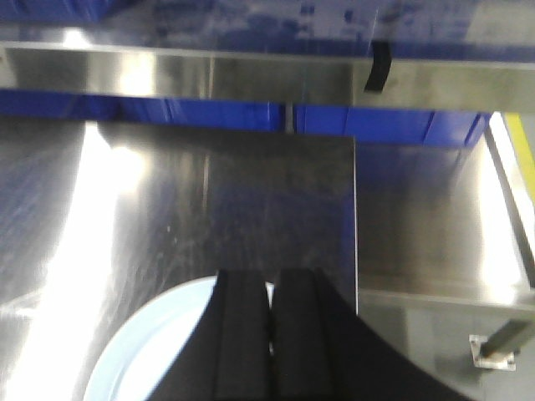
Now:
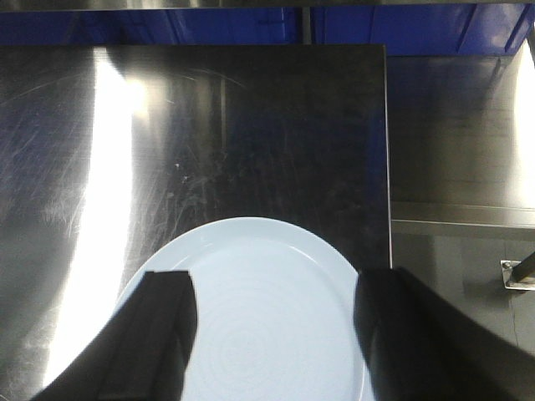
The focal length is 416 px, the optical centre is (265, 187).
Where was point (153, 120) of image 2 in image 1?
[146, 188]
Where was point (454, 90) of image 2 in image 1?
[421, 174]
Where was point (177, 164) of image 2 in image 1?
[168, 228]
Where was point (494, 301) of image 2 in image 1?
[465, 377]
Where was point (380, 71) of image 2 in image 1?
[350, 156]
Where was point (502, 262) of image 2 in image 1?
[471, 338]
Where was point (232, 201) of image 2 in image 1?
[217, 263]
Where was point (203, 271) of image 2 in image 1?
[186, 327]
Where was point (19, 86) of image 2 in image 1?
[28, 152]
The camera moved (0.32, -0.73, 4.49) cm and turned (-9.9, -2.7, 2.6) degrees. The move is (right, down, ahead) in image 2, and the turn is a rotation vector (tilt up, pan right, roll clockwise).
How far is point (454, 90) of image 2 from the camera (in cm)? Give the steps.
Same point in image 1: (421, 174)
Lens distortion: small
Without the rotation = (421, 174) rotated by (9.9, 2.7, -2.6) degrees = (445, 92)
Disparity in x = 445 - 454 = -9 px, too small to triangulate
Depth by eye: about 90.2 cm
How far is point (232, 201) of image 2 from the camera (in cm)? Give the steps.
Same point in image 1: (217, 263)
Lens distortion: small
Without the rotation = (217, 263) rotated by (9.9, 2.7, -2.6) degrees = (239, 192)
Disparity in y = 192 - 201 = -9 px, too small to triangulate
Depth by eye: about 34.1 cm
